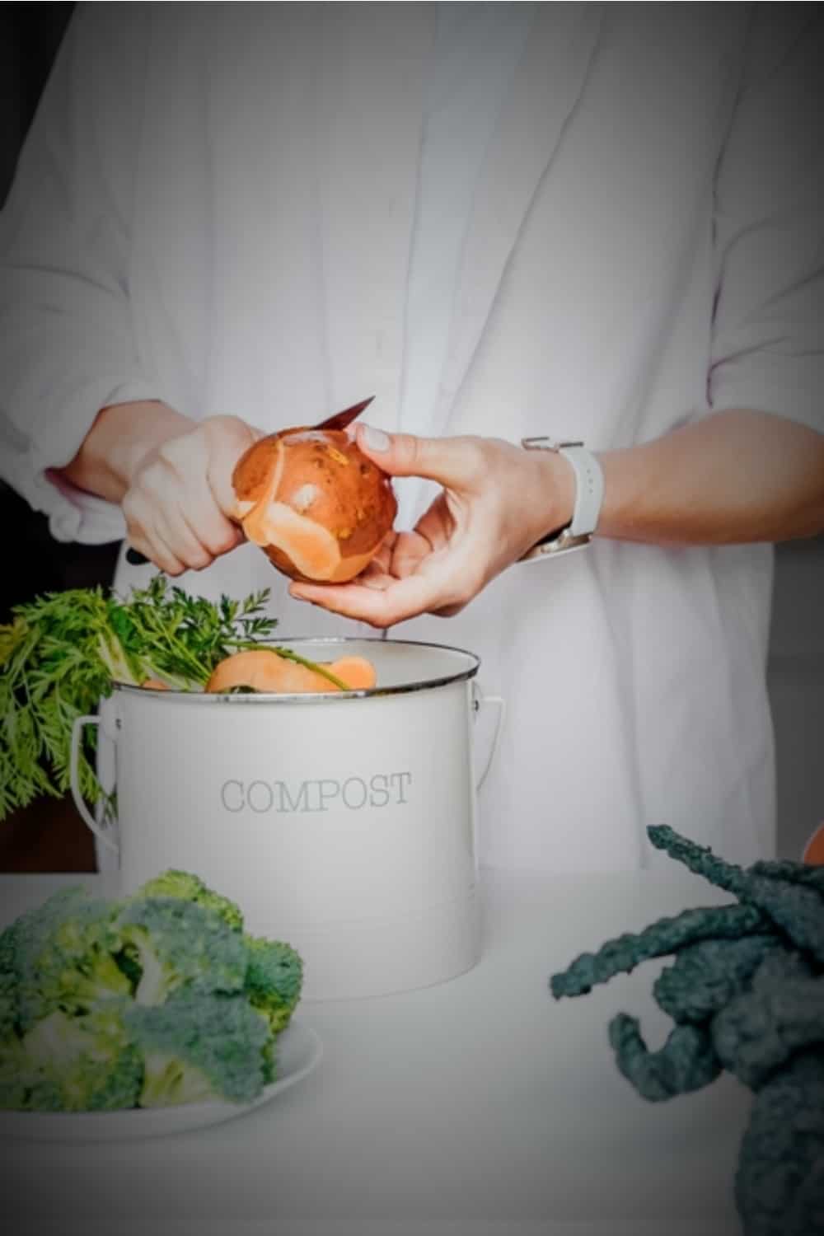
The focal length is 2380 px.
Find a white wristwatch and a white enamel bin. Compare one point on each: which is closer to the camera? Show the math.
White wristwatch: pixel (582, 498), depth ≈ 142.1 cm
White enamel bin: pixel (316, 810), depth ≈ 109.8 cm
Comparison: 109.8 < 142.1
Answer: white enamel bin
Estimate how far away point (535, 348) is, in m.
1.532
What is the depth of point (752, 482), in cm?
150.1
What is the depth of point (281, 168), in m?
1.552
